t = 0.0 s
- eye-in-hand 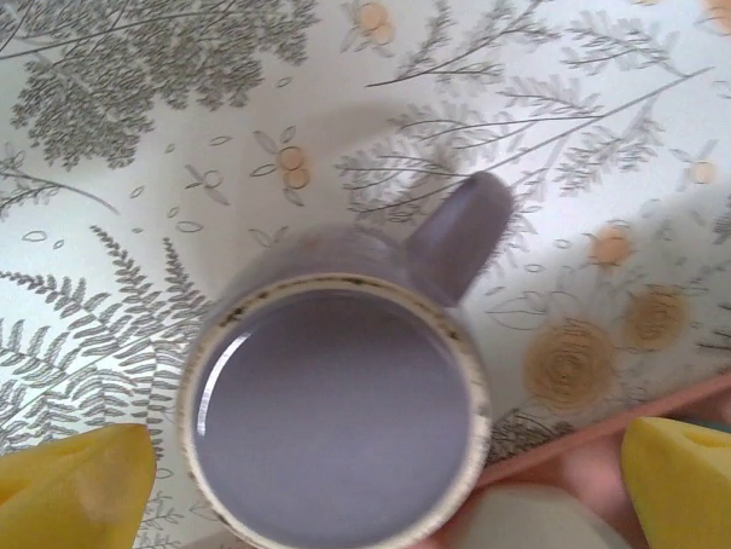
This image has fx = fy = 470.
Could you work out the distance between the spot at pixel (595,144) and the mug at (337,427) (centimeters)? Around 15.5 cm, point to point.
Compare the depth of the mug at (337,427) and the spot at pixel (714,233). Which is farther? The spot at pixel (714,233) is further away.
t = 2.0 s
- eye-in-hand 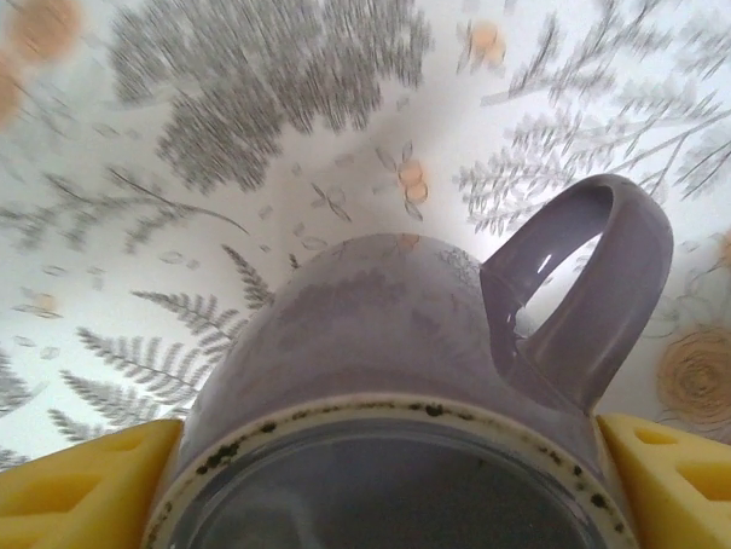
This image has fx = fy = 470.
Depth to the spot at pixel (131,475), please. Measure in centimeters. Roughly 7.7 cm from the viewpoint.
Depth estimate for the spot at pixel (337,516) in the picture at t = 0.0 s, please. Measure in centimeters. That's 11.2 cm.
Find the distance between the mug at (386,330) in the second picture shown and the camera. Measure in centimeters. That's 7.1 cm.
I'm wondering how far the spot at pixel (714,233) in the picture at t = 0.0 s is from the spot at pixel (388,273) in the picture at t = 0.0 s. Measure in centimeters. Best guess: 17.1 cm.
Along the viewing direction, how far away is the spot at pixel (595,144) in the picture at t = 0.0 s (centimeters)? That's 18.8 cm.
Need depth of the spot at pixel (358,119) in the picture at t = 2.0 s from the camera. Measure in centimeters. 19.1 cm.
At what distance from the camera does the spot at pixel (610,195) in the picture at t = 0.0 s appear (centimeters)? 19.1 cm or so.
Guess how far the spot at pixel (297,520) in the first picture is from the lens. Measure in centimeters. 11.2 cm.
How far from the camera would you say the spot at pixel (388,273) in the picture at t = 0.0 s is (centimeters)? Approximately 10.5 cm.
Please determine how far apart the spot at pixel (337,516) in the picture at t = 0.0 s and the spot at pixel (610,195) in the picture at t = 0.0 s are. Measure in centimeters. Around 16.2 cm.
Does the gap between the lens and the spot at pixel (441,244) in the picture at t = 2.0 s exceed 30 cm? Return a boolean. false
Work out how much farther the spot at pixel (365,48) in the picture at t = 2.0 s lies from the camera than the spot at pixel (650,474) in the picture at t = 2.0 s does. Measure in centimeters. Looks like 11.6 cm.
